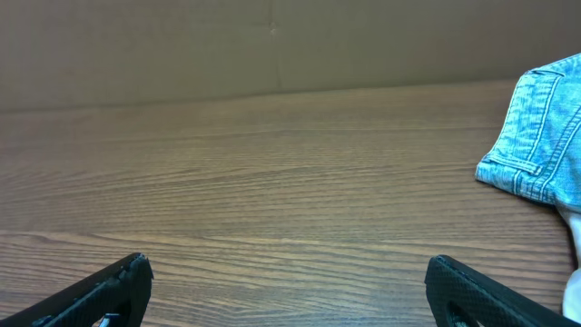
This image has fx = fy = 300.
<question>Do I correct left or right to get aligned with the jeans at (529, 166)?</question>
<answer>It's right for the jeans at (529, 166).</answer>
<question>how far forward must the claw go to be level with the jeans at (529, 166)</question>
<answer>It's 19.0 cm.</answer>
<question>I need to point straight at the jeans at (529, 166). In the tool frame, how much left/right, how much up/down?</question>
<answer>Move 23.8 cm right and 5.2 cm down.</answer>
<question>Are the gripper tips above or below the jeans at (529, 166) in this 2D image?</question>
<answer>In the 2D image, the gripper tips are below the jeans at (529, 166).</answer>
